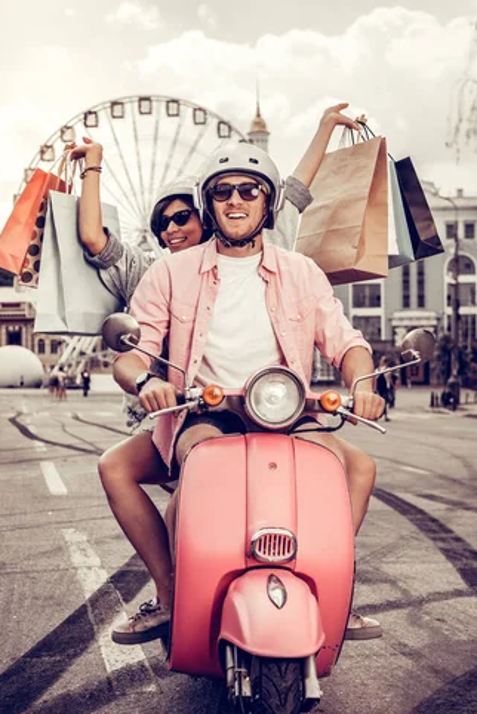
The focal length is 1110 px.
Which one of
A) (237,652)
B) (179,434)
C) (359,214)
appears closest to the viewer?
(237,652)

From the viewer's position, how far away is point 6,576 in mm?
5586

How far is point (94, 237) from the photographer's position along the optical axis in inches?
169

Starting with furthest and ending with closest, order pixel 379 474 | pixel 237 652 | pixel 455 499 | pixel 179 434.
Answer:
pixel 379 474
pixel 455 499
pixel 179 434
pixel 237 652

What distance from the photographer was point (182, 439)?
3216 mm

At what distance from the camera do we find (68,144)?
4.81 metres

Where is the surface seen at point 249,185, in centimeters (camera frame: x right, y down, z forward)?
(4, -55, 353)

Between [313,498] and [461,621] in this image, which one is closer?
[313,498]

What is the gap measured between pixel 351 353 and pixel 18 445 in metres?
12.3

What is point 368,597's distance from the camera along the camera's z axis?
509 centimetres

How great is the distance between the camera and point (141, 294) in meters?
3.64

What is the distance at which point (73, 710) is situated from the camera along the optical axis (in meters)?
3.45

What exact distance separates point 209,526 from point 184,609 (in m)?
0.24

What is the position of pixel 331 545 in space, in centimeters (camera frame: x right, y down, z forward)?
(25, 51, 298)

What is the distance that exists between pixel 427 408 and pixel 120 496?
3235 centimetres

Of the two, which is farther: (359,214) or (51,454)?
(51,454)

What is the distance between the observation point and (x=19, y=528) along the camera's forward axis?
23.7 feet

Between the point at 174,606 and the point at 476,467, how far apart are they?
945 cm

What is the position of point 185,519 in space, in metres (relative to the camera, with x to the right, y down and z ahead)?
(-0.14, 0.44, 2.99)

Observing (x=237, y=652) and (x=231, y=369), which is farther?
(x=231, y=369)

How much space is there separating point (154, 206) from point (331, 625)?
189 cm

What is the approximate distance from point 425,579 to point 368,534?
145cm

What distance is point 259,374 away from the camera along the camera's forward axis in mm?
2939
